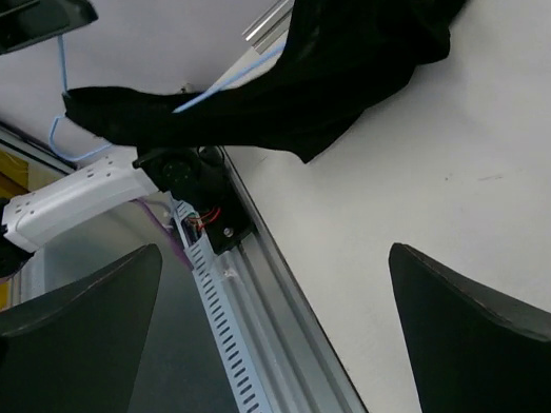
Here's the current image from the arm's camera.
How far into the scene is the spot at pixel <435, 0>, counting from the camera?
Approximately 50.5 centimetres.
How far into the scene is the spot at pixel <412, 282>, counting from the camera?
Approximately 12.7 centimetres.
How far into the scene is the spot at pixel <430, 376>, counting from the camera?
Approximately 11.2 centimetres.
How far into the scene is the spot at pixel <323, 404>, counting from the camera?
Approximately 40.3 centimetres.
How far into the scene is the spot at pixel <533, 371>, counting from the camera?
Approximately 6.7 centimetres.
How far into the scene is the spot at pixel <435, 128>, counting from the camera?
Approximately 46.3 centimetres.
